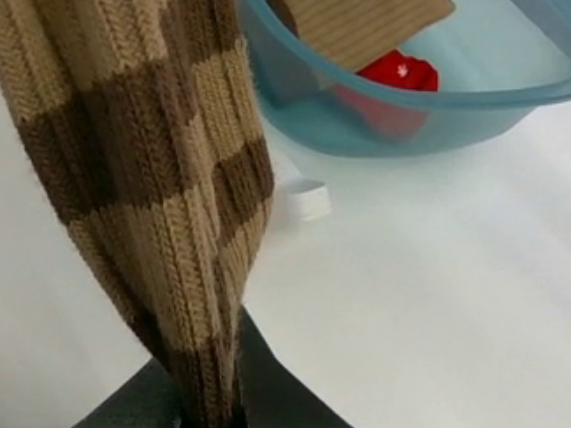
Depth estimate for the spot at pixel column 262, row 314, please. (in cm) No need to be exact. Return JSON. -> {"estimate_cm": 31}
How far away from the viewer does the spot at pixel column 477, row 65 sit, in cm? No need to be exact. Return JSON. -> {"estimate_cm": 50}
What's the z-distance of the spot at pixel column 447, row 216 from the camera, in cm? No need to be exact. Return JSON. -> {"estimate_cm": 42}
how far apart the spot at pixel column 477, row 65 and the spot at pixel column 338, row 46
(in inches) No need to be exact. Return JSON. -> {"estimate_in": 5}
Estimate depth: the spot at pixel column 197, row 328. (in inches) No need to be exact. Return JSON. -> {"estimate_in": 3}
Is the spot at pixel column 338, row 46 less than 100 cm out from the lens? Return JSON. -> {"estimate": true}
